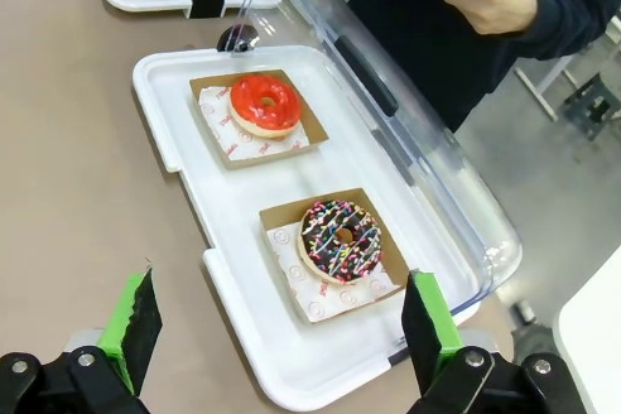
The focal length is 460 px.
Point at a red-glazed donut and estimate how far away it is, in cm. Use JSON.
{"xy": [265, 107], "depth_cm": 56.6}
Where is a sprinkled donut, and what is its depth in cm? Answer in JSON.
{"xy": [341, 235], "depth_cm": 47.5}
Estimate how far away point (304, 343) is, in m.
0.422
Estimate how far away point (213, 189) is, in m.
0.499
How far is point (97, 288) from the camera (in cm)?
40.1
